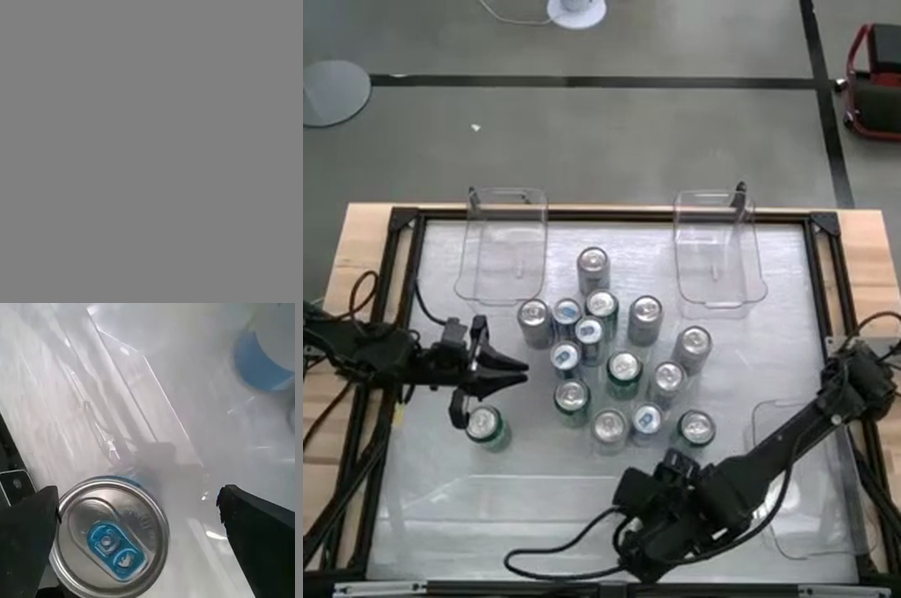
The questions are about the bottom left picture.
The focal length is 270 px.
The blue can located at x=110, y=537 is located 37 mm from the end effector's fingertips.
